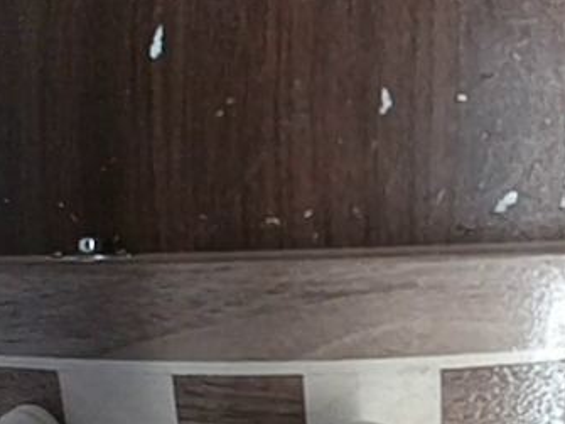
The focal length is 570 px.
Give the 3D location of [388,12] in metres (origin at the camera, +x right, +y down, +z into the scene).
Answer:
(0.027, -0.053, 0.143)

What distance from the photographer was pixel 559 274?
0.377ft

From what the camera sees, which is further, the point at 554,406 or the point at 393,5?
the point at 393,5

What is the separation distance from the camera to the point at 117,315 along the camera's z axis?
12.8cm

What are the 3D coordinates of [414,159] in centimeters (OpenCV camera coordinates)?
(3.4, -1.4, 14.3)

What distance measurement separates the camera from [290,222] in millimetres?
147

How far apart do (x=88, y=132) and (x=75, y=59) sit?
0.02 m

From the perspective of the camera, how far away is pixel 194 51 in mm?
149

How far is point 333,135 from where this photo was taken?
14.5 centimetres

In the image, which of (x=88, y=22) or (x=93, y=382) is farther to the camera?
(x=88, y=22)

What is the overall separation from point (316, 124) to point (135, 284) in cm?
6.1

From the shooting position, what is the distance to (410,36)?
0.466 feet

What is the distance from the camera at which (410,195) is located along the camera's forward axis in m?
0.14

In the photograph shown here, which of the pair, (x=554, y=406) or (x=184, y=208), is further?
(x=184, y=208)

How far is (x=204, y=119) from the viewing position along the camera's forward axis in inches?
5.89

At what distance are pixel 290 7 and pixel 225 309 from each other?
0.263ft

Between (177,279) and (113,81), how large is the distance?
0.06 m

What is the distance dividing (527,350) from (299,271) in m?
0.05

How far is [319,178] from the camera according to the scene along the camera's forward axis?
5.74 inches

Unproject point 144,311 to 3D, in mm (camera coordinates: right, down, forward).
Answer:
(-32, 23, 127)
